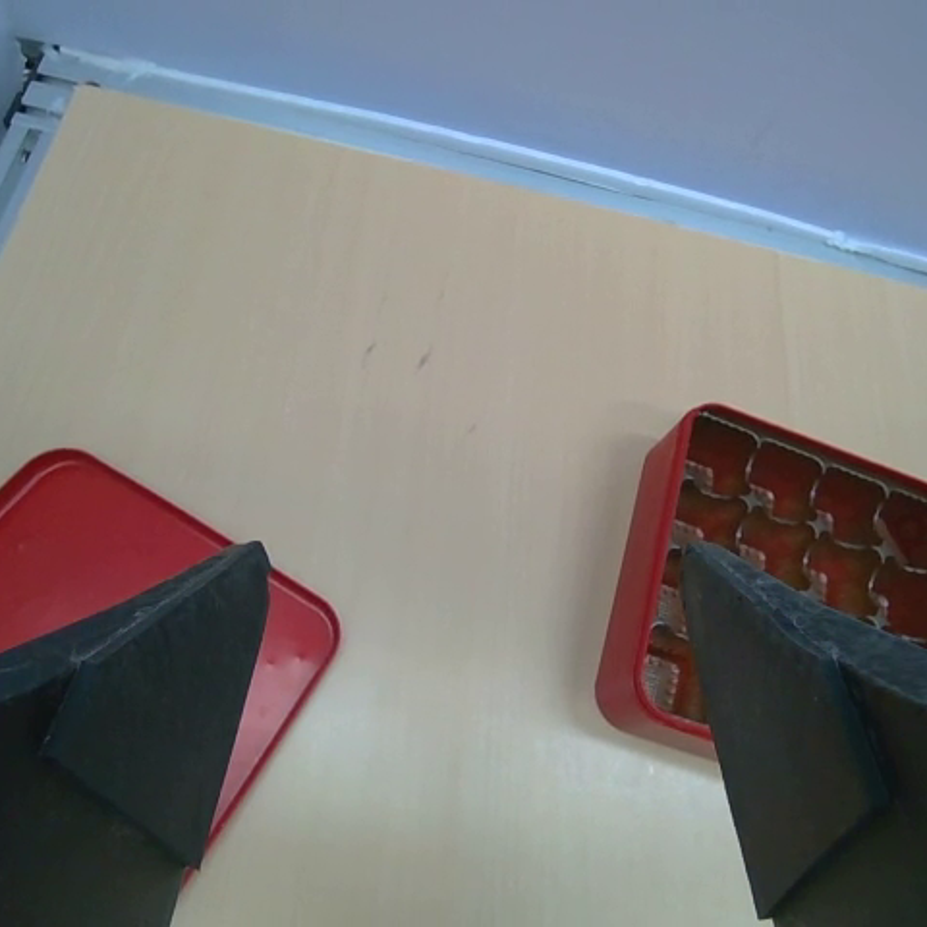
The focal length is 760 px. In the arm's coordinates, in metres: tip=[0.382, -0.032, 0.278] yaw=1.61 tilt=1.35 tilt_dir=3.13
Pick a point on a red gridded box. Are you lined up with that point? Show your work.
Red gridded box: at (848, 530)
Spot straight below the gripper: (377, 733)
Gap right in the image ≈ 0.273 m
Gap up in the image ≈ 0.118 m
Image right, in the arm's axes = (cos(yaw), sin(yaw)) = (cos(1.61), sin(1.61)) = (-0.039, 0.999)
Image up, in the arm's axes = (-sin(yaw), cos(yaw)) = (-0.999, -0.039)
Move = gap right × image right + gap up × image up = 0.273 × (-0.039, 0.999) + 0.118 × (-0.999, -0.039) = (-0.129, 0.268) m
Goal = tip + move = (0.382, -0.032) + (-0.129, 0.268) = (0.253, 0.236) m
Distance to move = √((-0.129)² + 0.268²) = 0.297 m
Lined up (within 0.02 m)? 0.297 ≥ 0.02, so no
